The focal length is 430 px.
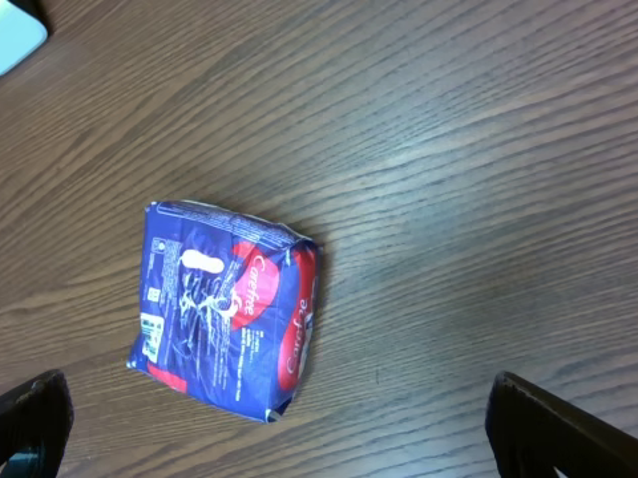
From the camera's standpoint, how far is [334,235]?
1.031 feet

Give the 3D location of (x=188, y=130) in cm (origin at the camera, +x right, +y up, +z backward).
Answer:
(-10.6, 8.8, -34.0)

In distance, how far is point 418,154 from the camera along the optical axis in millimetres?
298

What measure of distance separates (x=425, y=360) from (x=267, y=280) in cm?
12.5

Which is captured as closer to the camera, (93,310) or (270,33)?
(270,33)

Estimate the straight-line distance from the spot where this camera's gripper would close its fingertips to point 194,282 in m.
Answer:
0.194

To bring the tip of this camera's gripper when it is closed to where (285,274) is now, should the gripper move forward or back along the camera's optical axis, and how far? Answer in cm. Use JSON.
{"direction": "forward", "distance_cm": 16.8}

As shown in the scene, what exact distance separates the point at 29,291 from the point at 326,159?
0.314 metres

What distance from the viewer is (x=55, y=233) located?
1.245 feet

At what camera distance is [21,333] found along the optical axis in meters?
0.397

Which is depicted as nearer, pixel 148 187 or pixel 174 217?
pixel 174 217

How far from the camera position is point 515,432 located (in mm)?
88

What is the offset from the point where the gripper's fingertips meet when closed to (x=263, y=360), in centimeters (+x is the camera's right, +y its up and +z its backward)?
(-2.5, -4.2, -17.4)

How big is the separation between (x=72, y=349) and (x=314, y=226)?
260mm

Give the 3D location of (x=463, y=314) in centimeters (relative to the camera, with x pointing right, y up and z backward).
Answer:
(9.4, -5.0, -29.5)

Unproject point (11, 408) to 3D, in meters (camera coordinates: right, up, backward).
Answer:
(-0.054, -0.030, -0.070)

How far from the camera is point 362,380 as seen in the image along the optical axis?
314 millimetres

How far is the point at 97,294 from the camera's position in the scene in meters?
0.370

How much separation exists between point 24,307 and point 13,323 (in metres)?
0.023

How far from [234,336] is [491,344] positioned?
0.167 m

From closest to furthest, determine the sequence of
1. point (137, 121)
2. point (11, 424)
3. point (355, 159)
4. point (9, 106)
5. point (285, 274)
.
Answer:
point (11, 424) < point (285, 274) < point (355, 159) < point (137, 121) < point (9, 106)

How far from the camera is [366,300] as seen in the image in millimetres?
311

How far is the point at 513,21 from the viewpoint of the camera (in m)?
0.279

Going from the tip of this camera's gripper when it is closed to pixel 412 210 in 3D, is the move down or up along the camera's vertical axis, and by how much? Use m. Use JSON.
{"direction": "up", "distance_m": 0.054}

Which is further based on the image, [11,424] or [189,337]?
[189,337]

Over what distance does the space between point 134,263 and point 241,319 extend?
14.5cm

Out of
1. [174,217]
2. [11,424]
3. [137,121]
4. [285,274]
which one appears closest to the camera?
[11,424]
